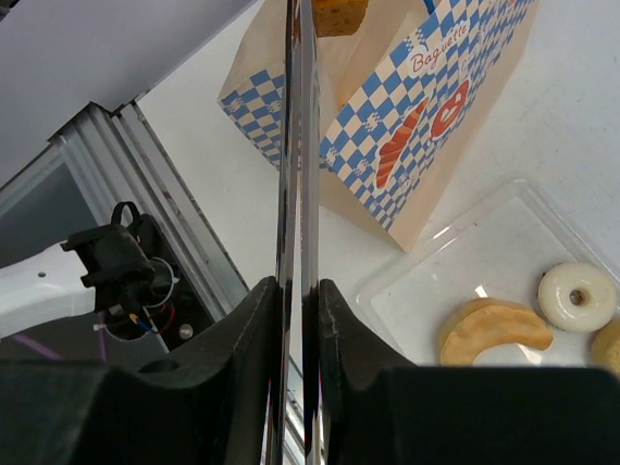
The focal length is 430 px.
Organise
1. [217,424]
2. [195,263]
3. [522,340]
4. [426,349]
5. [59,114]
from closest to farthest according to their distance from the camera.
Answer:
1. [217,424]
2. [522,340]
3. [426,349]
4. [195,263]
5. [59,114]

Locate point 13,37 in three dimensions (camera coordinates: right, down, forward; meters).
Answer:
(-0.360, -0.237, 0.522)

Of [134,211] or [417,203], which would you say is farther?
[134,211]

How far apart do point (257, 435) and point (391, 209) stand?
0.300 metres

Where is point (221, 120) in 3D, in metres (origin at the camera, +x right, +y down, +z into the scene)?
(-0.124, -0.157, 0.600)

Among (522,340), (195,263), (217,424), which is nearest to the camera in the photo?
(217,424)

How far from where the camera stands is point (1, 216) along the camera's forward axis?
684mm

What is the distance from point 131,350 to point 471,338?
1.419 feet

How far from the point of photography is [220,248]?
1.861ft

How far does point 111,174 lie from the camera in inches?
25.17

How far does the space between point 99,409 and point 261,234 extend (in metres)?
0.515

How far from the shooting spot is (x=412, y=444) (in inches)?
1.16

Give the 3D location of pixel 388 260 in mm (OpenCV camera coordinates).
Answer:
(92, 32, 496)

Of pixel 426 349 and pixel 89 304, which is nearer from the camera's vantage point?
pixel 89 304

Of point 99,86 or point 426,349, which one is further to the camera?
point 99,86

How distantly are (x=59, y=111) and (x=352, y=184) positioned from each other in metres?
0.551

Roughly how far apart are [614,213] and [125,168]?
62.9 cm

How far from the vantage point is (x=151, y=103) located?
25.27 inches

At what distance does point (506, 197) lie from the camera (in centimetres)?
47.3

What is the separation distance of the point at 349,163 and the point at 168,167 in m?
0.413

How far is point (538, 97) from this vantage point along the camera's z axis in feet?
1.586

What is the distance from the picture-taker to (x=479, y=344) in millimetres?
420

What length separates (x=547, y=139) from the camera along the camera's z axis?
472 millimetres
